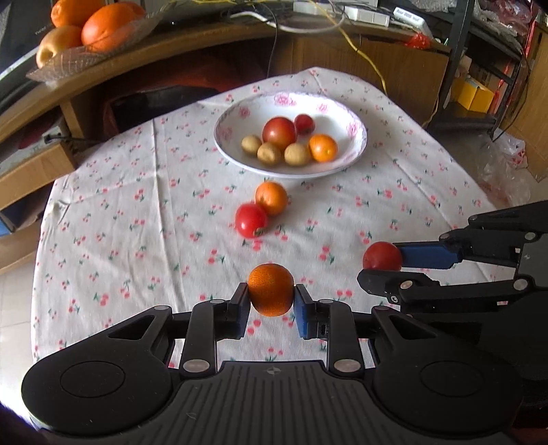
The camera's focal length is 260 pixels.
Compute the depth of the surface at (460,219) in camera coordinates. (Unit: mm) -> 246 mm
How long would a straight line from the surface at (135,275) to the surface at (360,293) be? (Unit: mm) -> 206 mm
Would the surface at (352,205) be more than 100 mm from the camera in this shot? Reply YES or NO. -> YES
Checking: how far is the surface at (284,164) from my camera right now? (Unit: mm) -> 280 mm
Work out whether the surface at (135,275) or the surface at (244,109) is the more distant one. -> The surface at (244,109)
